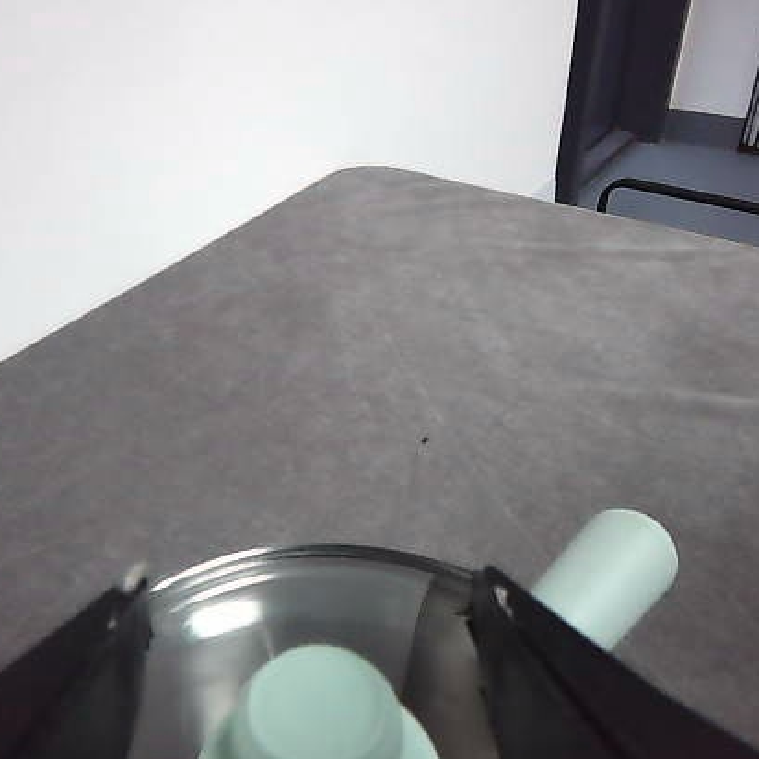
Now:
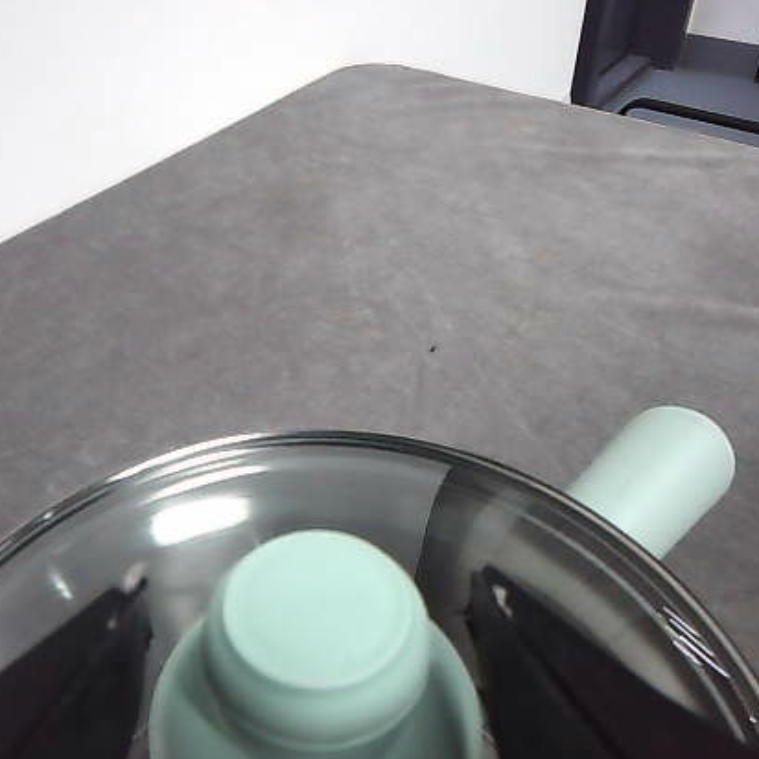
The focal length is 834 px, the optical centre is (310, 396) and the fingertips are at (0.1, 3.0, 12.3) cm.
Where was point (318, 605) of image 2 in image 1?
[318, 708]
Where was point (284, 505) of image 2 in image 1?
[291, 607]
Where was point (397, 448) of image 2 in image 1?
[387, 559]
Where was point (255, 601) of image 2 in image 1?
[270, 707]
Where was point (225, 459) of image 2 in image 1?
[243, 570]
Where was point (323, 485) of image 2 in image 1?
[324, 590]
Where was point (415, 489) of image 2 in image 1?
[404, 593]
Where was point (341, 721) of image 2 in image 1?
out of view
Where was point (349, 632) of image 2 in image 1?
[341, 729]
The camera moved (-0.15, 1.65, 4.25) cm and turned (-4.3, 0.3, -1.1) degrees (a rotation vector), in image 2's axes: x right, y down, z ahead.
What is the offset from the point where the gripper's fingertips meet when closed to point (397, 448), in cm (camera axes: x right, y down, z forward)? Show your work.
In image 1: (387, 559)
Lens distortion: small
Without the rotation = (387, 559) rotated by (4.3, -0.3, 1.1) degrees = (379, 496)
Parallax in y = 496 - 448 = 48 px
Pixels from centre = 496 - 396 = 100 px
Depth = (focal length * move down - pixels from centre * move ahead) / parallax = (834 * 1.65 - 100 * 4.25) / 48 = (1376.1 - 425) / 48 = 951.1 / 48 = 19.8 cm
Right of the camera = (x - centre x) * depth / focal length = (397 - 310) * 19.8 / 834 = 2.1 cm
Down from the camera = (y - centre y) * depth / focal length = (448 - 396) * 19.8 / 834 = 1.2 cm
From the fingertips = (right, down, depth) - fingertips = (2.1, 1.2, 19.8) - (0.1, 3.0, 12.3) = (2.0, -1.8, 7.5) cm
Between the fingers? no
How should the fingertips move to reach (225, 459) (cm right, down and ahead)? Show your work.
In image 1: (243, 570)
Lens distortion: small
Without the rotation = (243, 570) rotated by (4.3, -0.3, 1.1) degrees = (237, 504)
Parallax in y = 504 - 459 = 45 px
Pixels from centre = 504 - 396 = 108 px
Depth = (focal length * move down - pixels from centre * move ahead) / parallax = (834 * 1.65 - 108 * 4.25) / 45 = (1376.1 - 459) / 45 = 917.1 / 45 = 20.4 cm
Right of the camera = (x - centre x) * depth / focal length = (225 - 310) * 20.4 / 834 = -2.1 cm
Down from the camera = (y - centre y) * depth / focal length = (459 - 396) * 20.4 / 834 = 1.5 cm
From the fingertips = (right, down, depth) - fingertips = (-2.1, 1.5, 20.4) - (0.1, 3.0, 12.3) = (-2.2, -1.5, 8.1) cm
Between the fingers? no
